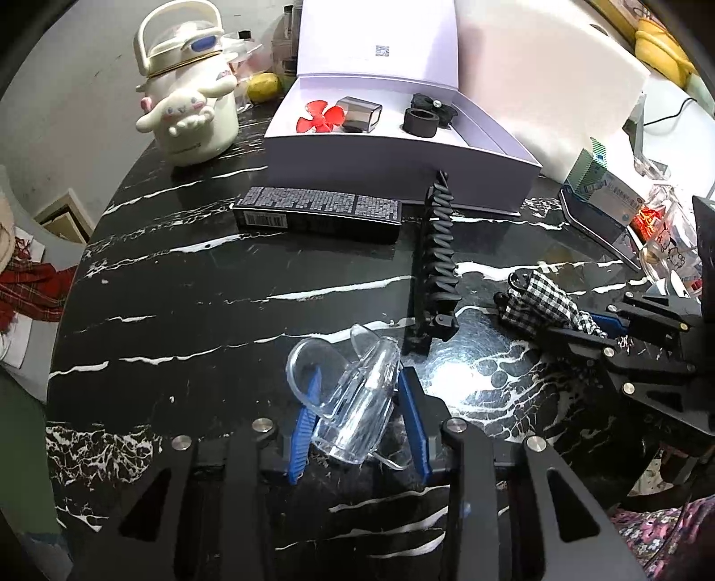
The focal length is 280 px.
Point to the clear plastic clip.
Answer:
[353, 402]

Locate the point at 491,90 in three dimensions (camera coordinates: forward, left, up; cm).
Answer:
(25.4, -18.3, 28.5)

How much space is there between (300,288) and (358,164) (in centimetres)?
9.7

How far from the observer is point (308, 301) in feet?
0.514

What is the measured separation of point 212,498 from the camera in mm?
94

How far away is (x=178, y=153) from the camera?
0.205 metres

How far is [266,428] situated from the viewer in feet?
0.239

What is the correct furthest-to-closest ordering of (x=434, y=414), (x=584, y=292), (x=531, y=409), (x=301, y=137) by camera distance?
1. (x=584, y=292)
2. (x=301, y=137)
3. (x=531, y=409)
4. (x=434, y=414)

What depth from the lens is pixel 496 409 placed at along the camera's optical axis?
0.422 ft

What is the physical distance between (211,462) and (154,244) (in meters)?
0.193

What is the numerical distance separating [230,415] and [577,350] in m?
0.192

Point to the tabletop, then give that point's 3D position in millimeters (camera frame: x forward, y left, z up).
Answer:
(188, 286), at (156, 110, 10)

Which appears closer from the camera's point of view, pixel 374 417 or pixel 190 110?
pixel 374 417

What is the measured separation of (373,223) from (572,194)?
302mm

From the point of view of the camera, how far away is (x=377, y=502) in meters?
0.102

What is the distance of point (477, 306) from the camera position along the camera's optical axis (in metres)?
0.163

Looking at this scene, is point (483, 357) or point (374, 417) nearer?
point (374, 417)

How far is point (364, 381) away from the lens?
0.103 metres

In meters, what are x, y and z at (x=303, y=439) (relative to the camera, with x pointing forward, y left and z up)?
(0.076, 0.016, -0.042)
